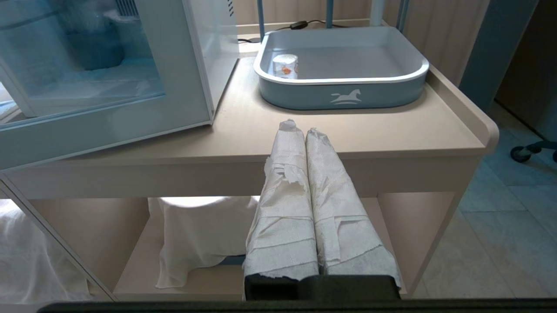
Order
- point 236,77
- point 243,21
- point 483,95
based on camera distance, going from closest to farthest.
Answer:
point 236,77
point 243,21
point 483,95

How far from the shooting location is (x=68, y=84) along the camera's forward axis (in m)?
0.565

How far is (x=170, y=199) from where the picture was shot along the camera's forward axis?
723 millimetres

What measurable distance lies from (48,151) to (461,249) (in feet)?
4.869

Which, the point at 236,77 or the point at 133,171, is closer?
the point at 133,171

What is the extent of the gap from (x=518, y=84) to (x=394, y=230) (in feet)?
6.064

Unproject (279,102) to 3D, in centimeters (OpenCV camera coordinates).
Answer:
(-0.1, -10.7, 54.7)

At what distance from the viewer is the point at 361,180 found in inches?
18.79

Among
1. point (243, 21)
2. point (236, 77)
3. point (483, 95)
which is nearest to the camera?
point (236, 77)

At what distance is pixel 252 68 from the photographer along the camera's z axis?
709 millimetres

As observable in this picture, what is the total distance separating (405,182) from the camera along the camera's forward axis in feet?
1.597

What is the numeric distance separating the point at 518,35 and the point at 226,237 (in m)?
1.915

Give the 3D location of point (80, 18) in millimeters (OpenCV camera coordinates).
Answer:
(-411, -285, 576)

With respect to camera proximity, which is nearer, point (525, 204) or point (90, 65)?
point (90, 65)

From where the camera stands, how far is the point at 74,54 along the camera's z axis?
604 millimetres

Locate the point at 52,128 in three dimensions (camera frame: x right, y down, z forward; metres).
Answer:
(-0.349, -0.045, 0.429)

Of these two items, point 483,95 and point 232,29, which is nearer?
point 232,29

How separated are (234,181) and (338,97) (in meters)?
0.242

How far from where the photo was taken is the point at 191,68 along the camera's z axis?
0.431m

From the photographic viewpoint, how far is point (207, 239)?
0.753 metres

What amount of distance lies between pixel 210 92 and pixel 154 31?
0.119 m

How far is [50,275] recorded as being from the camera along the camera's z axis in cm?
78.5

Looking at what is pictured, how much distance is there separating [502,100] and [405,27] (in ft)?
5.378
